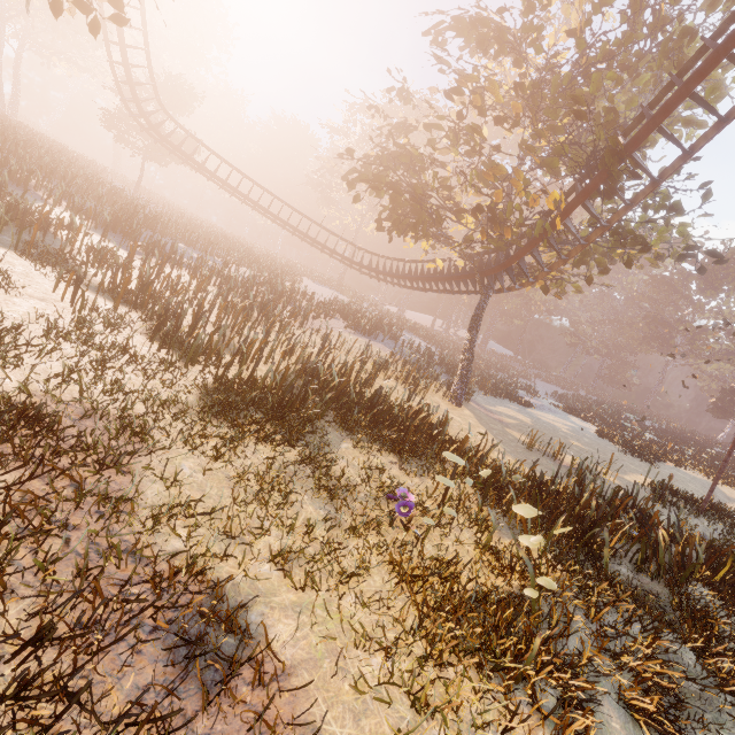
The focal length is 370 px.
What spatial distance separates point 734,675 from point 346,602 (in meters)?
7.15

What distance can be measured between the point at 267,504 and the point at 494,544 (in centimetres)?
526

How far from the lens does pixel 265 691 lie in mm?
3576

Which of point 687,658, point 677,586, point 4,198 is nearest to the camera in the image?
point 687,658

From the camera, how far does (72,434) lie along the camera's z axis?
15.8 feet

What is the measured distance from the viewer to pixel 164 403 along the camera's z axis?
7039mm

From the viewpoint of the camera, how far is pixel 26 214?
1219 cm

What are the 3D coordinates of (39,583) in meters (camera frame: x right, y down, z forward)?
(-3.04, 2.01, 3.41)

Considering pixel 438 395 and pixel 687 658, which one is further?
pixel 438 395

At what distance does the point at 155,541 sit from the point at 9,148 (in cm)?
2131

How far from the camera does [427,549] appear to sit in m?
7.19

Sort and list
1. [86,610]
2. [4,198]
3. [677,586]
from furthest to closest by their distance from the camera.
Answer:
[4,198]
[677,586]
[86,610]

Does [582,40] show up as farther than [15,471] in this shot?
Yes

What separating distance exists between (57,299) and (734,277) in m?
72.5

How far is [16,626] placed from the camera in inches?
120

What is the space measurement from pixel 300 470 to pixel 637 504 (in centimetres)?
1249

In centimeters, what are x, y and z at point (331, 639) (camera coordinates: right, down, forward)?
(-41, 310, 419)

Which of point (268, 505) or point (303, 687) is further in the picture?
point (268, 505)

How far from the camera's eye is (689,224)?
15875 millimetres

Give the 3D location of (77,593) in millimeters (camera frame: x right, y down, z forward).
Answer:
(-2551, 1985, 3232)

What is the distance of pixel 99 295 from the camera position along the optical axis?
1036 centimetres

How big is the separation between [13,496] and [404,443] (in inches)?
345

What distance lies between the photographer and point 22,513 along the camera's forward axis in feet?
12.2
